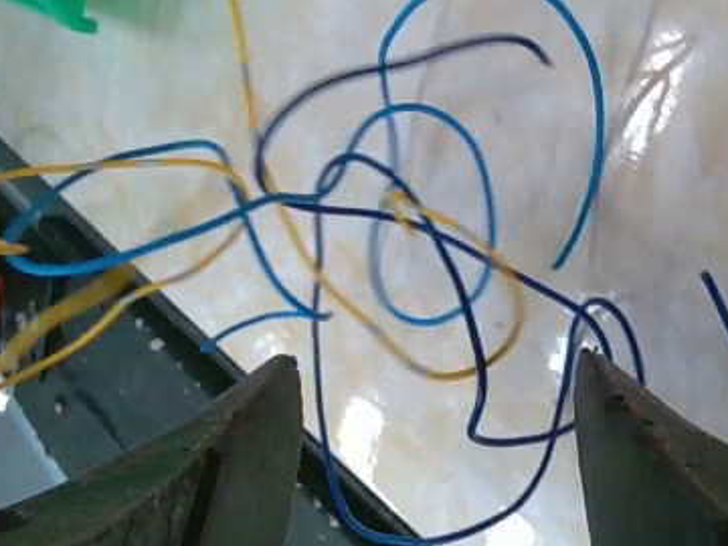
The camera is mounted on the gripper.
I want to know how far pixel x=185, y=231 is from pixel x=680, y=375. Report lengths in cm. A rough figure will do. 22 centimeters
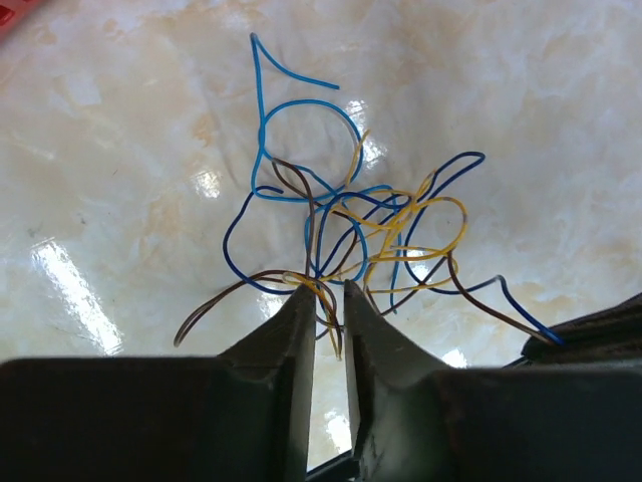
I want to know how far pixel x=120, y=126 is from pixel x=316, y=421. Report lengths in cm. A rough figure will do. 20 centimeters
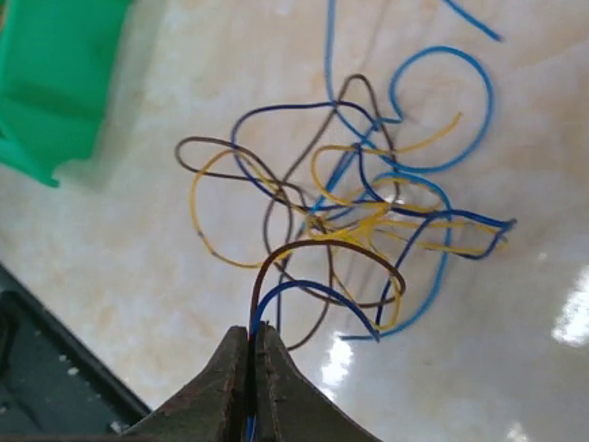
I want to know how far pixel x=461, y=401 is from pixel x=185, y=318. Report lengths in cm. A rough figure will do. 17 centimeters
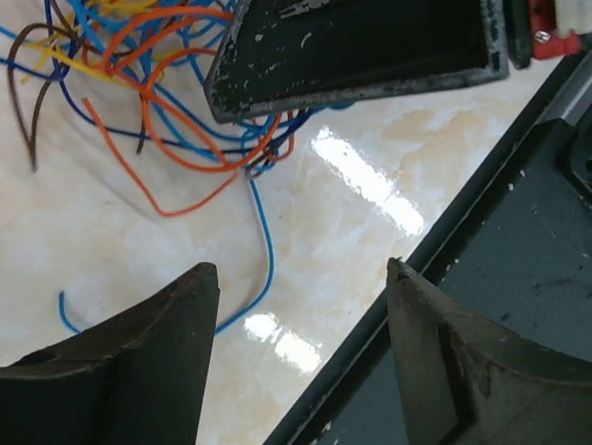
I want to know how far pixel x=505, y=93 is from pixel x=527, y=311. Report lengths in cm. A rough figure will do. 12 centimeters
